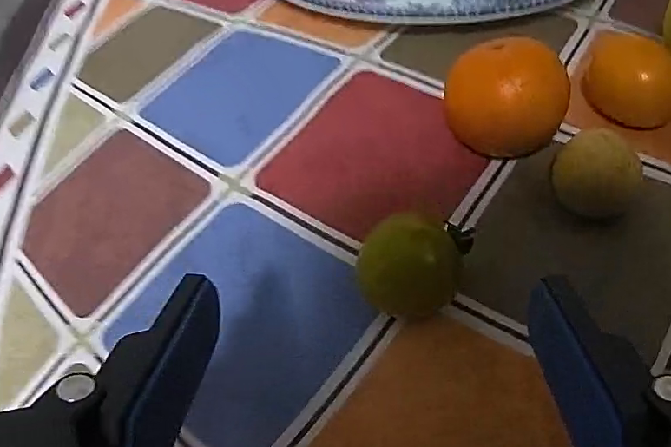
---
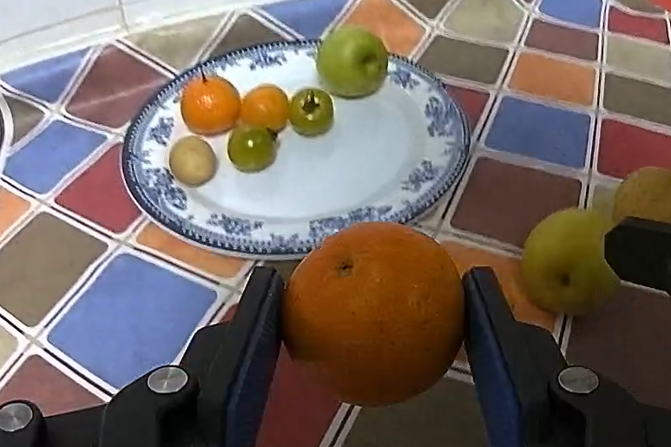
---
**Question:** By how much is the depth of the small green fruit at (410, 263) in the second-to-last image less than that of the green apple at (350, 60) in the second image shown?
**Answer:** 0.221 meters

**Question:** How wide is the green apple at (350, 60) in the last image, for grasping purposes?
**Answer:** 0.051 meters

